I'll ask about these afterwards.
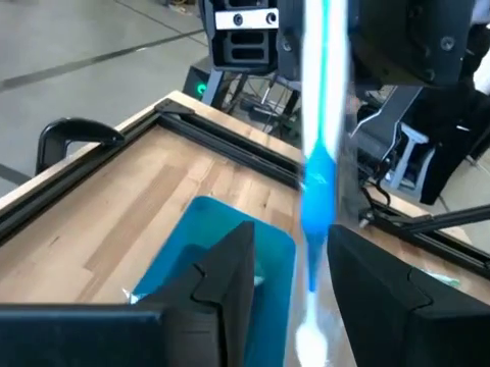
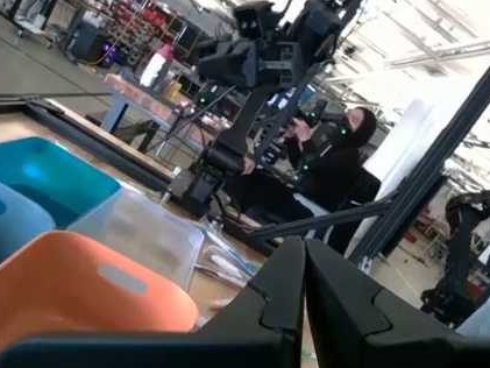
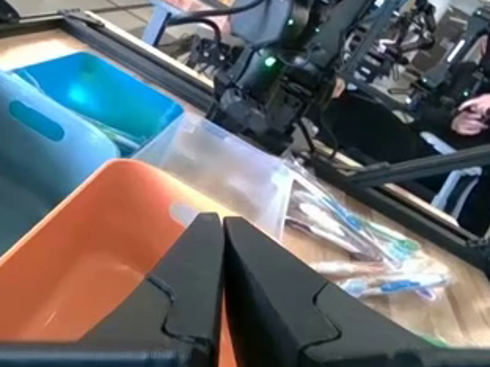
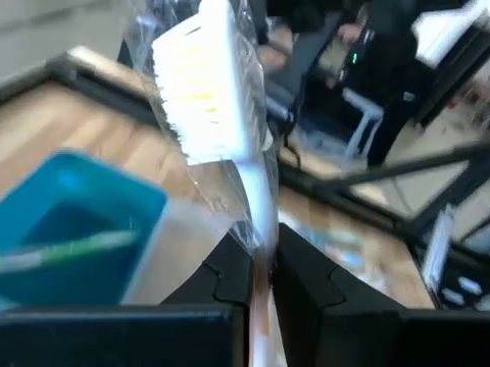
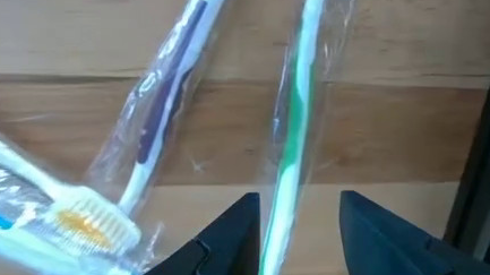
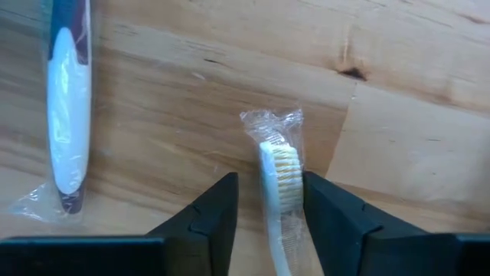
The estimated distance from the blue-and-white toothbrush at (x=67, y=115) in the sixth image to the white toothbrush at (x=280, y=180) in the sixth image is 8.5 centimetres.
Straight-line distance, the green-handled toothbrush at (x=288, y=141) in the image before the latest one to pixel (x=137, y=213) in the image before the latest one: 6.9 centimetres.
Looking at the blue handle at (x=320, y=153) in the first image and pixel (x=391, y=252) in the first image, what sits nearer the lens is the blue handle at (x=320, y=153) in the first image.
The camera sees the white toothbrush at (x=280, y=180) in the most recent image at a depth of 10.2 centimetres.
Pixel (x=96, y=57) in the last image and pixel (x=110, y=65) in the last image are 0.6 centimetres apart.
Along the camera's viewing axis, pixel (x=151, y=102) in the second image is 180.6 centimetres out.
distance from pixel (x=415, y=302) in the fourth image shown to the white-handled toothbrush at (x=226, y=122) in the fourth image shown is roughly 57.9 centimetres
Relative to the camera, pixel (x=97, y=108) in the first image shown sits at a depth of 232.5 centimetres.
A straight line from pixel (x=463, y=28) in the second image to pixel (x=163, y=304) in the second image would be 441.3 centimetres long.
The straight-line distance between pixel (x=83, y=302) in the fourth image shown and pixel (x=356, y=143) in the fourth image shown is 204.2 centimetres.
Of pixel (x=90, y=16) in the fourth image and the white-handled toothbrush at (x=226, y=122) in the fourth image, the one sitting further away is pixel (x=90, y=16) in the fourth image.
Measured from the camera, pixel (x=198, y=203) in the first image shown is 38.1 centimetres away.
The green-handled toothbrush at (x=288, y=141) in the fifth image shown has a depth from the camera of 14.5 centimetres.
